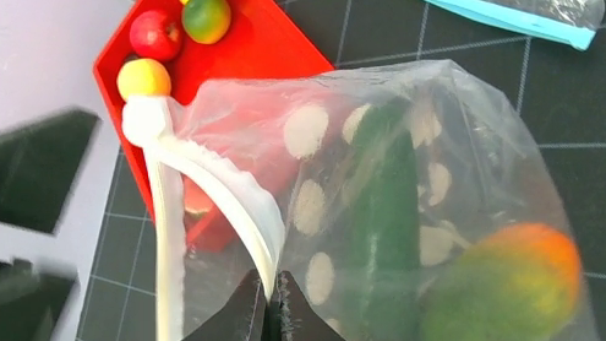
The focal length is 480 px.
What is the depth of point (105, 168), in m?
0.84
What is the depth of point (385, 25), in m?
0.55
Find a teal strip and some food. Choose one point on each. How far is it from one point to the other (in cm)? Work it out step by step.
Teal strip: pixel (489, 14), depth ≈ 45.3 cm
Food: pixel (154, 33), depth ≈ 72.7 cm
Gap across the image ≈ 39.8 cm
Depth gap = 72.7 - 45.3 = 27.4 cm
Straight-line distance = sqrt(gap across the image^2 + depth gap^2) = sqrt(39.8^2 + 27.4^2) = 48.3 cm
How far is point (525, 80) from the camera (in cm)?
44.0
